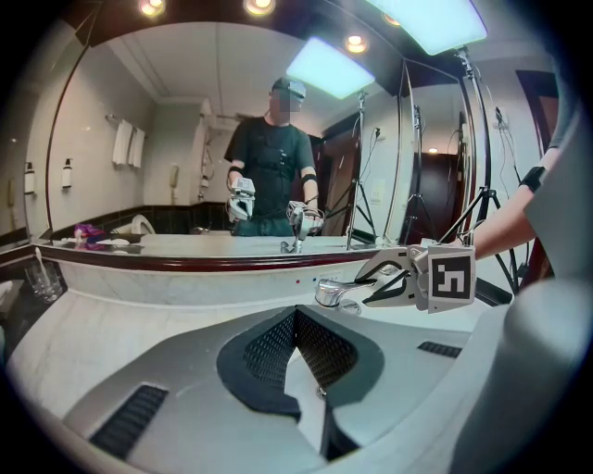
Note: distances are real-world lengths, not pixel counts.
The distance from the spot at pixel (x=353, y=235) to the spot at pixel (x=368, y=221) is 32.3 cm.
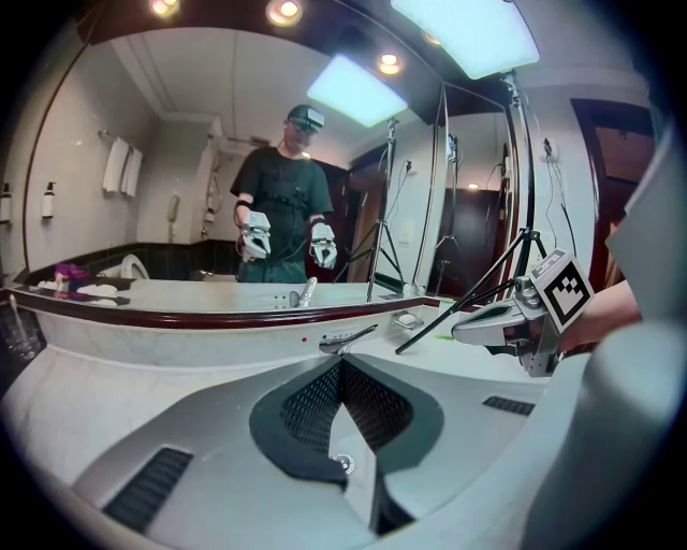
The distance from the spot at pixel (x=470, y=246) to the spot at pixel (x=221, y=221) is 243.4 cm.
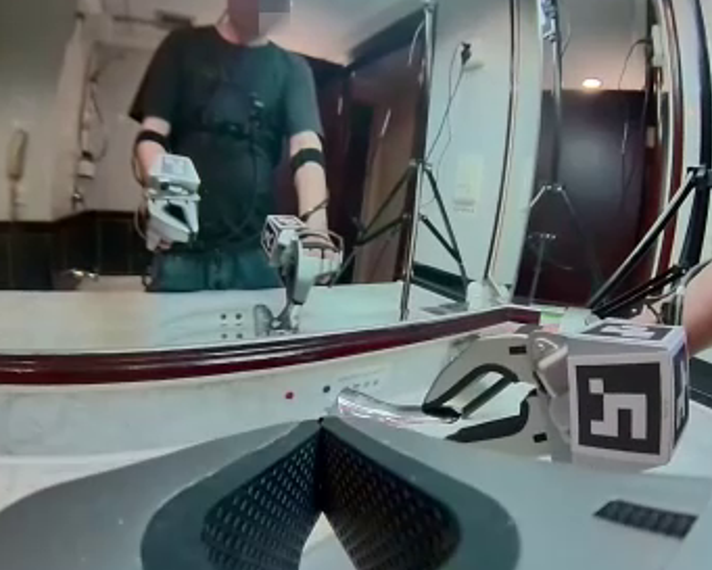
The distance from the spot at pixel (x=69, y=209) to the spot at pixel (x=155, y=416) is 187.4 cm.
